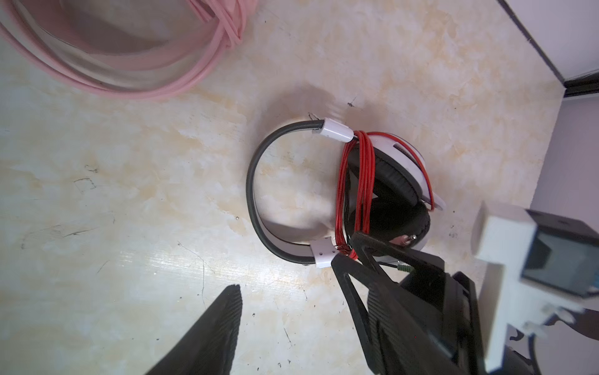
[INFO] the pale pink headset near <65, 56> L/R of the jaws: left
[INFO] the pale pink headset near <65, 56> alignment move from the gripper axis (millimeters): left 204, then up 94
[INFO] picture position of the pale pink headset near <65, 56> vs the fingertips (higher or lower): higher
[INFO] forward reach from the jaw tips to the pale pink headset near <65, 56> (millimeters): 148
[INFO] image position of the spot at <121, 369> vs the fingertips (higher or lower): lower
